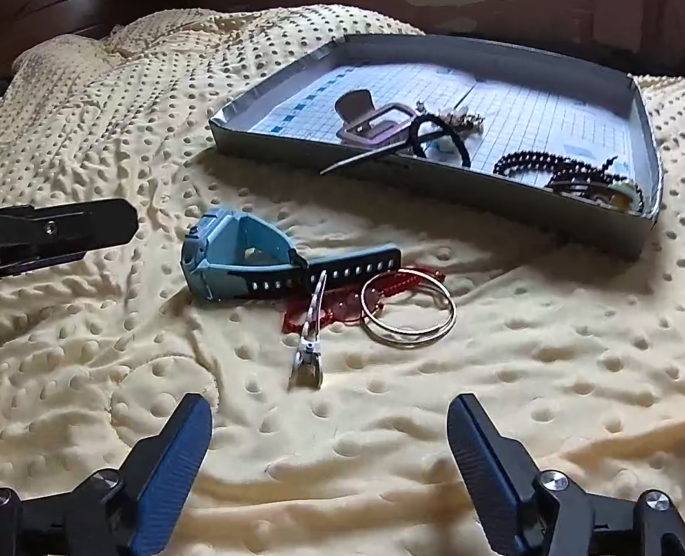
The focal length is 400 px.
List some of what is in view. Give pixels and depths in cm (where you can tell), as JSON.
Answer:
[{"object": "dimpled yellow bedspread", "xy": [582, 444], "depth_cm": 10.8}, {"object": "blue plastic watch", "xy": [246, 263]}, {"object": "grey tray", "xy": [646, 224], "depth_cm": 16.8}]

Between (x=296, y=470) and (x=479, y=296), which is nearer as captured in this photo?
(x=296, y=470)

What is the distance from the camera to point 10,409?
13.7cm

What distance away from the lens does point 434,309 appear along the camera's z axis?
0.599ft

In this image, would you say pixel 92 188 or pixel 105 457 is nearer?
pixel 105 457

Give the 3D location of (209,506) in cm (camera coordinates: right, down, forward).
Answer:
(-4.4, 7.5, 11.0)

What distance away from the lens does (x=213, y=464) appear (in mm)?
123

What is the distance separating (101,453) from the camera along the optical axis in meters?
0.123

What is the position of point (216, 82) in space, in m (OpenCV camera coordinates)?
(-0.142, -0.227, 0.403)

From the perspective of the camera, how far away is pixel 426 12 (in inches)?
38.59

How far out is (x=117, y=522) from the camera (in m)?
0.060

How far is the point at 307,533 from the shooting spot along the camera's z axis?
4.02 inches

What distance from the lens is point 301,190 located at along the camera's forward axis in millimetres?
270

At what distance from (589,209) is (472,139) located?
0.422ft

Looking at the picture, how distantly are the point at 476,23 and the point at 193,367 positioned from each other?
118.2 centimetres

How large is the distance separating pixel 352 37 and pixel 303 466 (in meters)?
0.475

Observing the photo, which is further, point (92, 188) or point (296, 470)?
point (92, 188)

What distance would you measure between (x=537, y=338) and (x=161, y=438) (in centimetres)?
14.5
